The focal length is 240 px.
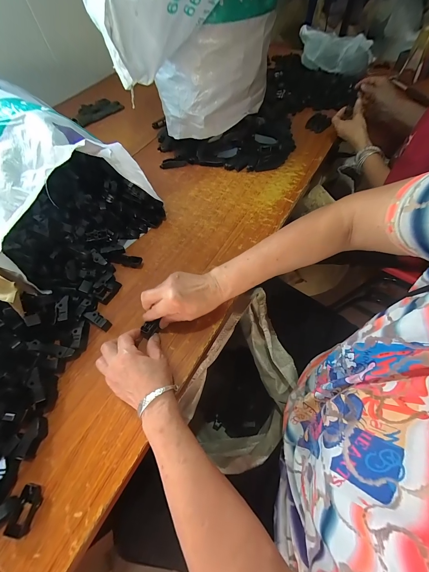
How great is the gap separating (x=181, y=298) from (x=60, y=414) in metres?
0.255

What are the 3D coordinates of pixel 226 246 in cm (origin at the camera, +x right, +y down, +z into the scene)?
(2.7, -8.4, 51.4)

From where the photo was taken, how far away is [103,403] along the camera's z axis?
36.6 cm

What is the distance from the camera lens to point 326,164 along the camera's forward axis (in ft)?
2.829

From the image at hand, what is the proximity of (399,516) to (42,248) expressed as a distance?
1.898ft

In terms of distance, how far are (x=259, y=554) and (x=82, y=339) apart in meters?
0.371

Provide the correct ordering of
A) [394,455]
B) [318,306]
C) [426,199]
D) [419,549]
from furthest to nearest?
[318,306], [426,199], [394,455], [419,549]

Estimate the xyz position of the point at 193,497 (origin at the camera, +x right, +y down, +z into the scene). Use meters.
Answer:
(-0.022, 0.222, 0.251)

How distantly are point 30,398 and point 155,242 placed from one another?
0.348m

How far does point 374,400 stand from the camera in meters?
0.224

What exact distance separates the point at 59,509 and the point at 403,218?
539 mm

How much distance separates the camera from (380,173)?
0.638 metres

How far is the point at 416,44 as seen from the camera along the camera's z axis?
737 millimetres

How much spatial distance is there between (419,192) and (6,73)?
1499 mm

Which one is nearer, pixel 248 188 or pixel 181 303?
pixel 181 303

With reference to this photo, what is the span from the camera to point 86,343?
0.419m

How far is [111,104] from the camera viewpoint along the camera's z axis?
0.873 meters

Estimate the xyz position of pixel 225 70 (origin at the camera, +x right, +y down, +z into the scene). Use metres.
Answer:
(0.023, -0.470, 0.518)

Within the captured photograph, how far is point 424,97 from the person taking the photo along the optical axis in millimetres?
822

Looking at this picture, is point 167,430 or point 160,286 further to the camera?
point 160,286

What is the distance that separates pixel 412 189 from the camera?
0.253 meters

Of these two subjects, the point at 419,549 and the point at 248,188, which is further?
the point at 248,188

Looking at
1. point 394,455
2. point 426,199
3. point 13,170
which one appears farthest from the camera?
point 13,170
